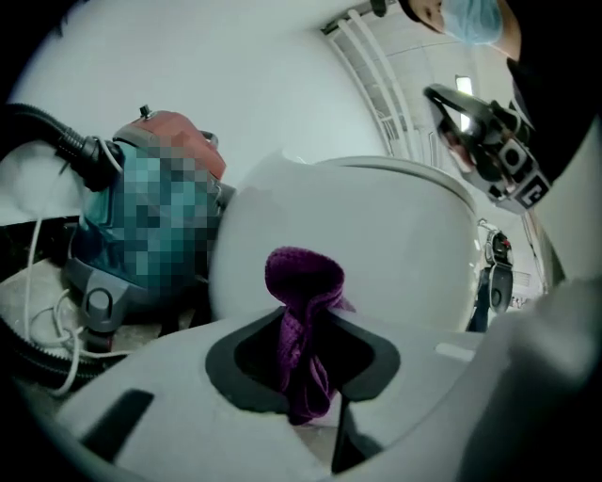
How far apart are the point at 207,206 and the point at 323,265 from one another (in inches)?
11.32

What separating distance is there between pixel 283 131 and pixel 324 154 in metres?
0.397

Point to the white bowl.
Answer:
[395,253]

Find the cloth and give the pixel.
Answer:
(304, 282)

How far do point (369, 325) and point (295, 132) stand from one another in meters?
1.059

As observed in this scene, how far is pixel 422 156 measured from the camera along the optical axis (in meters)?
1.715

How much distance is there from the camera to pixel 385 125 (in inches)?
62.57

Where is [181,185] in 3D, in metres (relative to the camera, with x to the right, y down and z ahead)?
(-0.215, -0.096, 0.203)

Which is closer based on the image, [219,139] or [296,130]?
[219,139]

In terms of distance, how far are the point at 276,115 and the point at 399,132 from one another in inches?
76.46

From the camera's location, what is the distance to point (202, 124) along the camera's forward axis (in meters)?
0.471

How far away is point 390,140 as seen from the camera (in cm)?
177.2

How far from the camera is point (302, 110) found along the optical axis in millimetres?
805

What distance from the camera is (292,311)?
9.0 centimetres

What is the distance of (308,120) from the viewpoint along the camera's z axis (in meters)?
0.853

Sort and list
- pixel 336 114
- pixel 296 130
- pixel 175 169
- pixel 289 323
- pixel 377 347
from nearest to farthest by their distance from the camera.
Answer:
pixel 377 347 → pixel 289 323 → pixel 175 169 → pixel 296 130 → pixel 336 114

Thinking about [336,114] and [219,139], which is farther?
[336,114]

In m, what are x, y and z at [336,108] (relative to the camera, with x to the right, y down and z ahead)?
(0.333, -1.204, 1.019)

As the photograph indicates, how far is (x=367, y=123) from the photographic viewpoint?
141.8 centimetres
